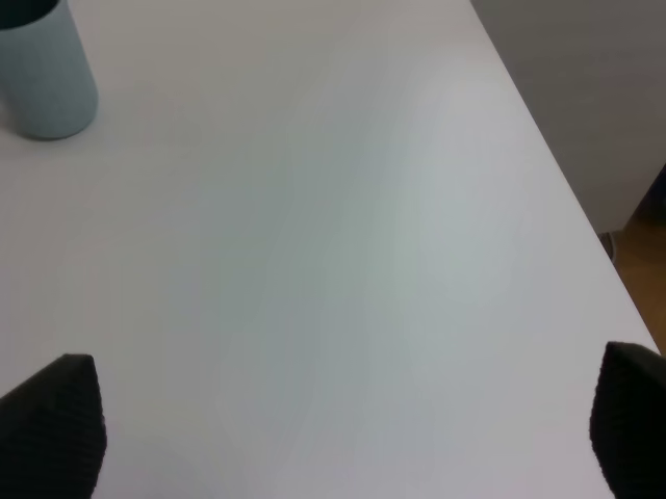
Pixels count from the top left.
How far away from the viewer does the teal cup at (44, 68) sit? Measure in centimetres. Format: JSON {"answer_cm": 41.4}
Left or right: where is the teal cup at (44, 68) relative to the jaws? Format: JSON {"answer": "left"}
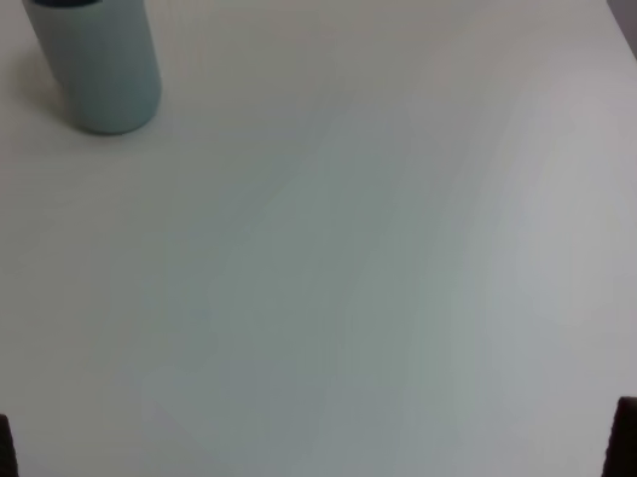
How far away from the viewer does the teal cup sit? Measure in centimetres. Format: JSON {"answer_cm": 42.9}
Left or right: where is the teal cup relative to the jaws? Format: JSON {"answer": "left"}
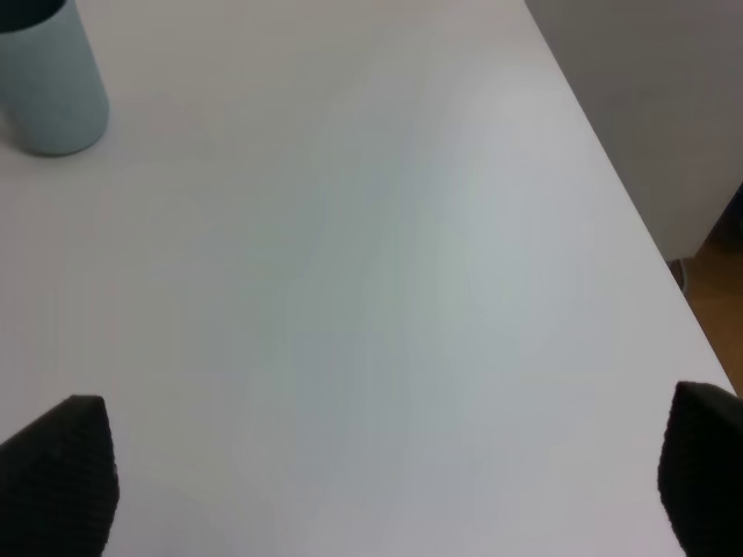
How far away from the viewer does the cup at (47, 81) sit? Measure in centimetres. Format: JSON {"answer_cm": 41.6}
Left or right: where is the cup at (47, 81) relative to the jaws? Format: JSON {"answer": "left"}
